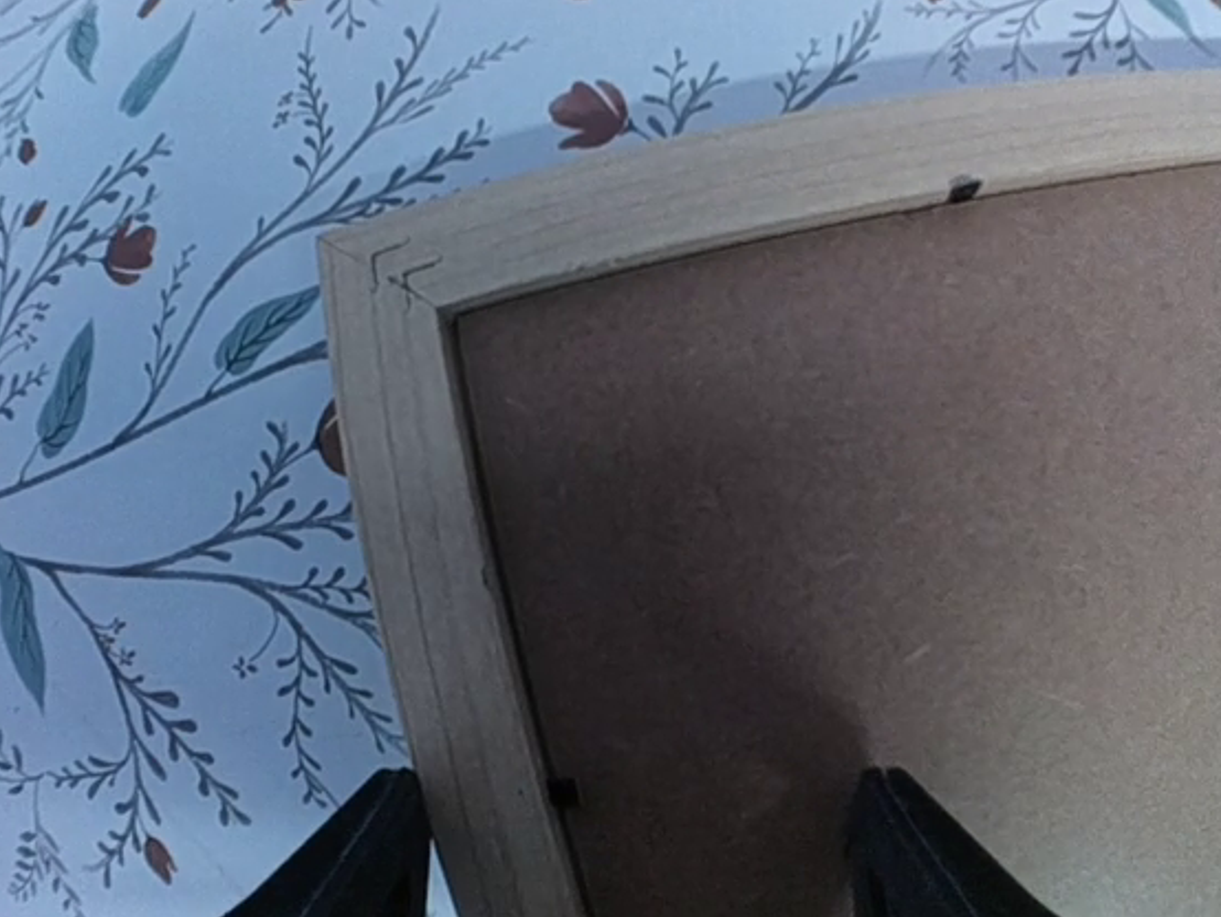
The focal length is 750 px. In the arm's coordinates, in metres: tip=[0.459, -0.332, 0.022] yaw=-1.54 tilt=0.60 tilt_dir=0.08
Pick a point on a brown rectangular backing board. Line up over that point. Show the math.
Brown rectangular backing board: pixel (962, 494)
Going straight down, the gripper lands at: (642, 801)
Offset right in the image ≈ 0.047 m
Offset up in the image ≈ 0.044 m
Image right, in the arm's axes = (cos(yaw), sin(yaw)) = (cos(-1.54), sin(-1.54)) = (0.031, -1.000)
Image up, in the arm's axes = (-sin(yaw), cos(yaw)) = (1.000, 0.031)
Move = offset right × image right + offset up × image up = 0.047 × (0.031, -1.000) + 0.044 × (1.000, 0.031) = (0.045, -0.046) m
Target = tip + move = (0.459, -0.332) + (0.045, -0.046) = (0.504, -0.378) m
Length of the move = √(0.045² + (-0.046)²) = 0.064 m
Lined up before moving (within 0.02 m)? 0.064 ≥ 0.02, so no
